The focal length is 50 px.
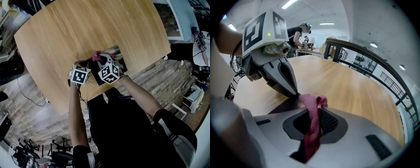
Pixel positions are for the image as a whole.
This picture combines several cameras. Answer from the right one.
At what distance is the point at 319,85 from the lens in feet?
0.618

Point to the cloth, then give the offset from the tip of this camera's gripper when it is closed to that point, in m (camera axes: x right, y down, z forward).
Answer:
[312, 105], offset (0.000, -0.009, -0.018)

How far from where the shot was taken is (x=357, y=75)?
0.335 m

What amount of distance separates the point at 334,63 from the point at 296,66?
0.344m

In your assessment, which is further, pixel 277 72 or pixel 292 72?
pixel 292 72

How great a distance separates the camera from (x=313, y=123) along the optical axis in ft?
0.237

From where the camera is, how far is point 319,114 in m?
0.088

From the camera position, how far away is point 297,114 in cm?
6.6

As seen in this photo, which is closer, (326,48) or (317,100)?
(317,100)

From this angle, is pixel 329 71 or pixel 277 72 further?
pixel 329 71

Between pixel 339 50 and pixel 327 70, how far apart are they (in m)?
0.436

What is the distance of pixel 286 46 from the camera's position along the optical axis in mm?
85

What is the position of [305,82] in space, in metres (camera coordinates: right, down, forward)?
(-0.041, 0.000, 0.191)

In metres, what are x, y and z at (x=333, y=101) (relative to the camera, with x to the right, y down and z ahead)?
(0.053, 0.058, 0.138)

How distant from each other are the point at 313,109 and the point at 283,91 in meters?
0.079

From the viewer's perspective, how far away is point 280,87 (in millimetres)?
90

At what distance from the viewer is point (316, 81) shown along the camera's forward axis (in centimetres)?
20.5

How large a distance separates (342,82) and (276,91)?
0.276m
